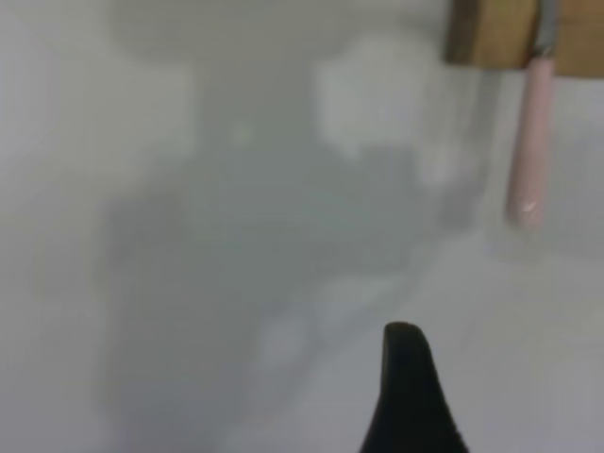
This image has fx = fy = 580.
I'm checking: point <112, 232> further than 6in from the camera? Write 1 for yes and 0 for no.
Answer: 1
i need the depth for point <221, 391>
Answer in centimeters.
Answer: 28cm
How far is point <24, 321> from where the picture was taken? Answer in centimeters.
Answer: 27cm
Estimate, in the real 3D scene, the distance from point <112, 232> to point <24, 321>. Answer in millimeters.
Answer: 58mm
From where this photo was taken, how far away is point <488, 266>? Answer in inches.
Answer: 11in
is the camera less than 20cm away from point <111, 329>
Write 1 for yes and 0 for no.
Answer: 0
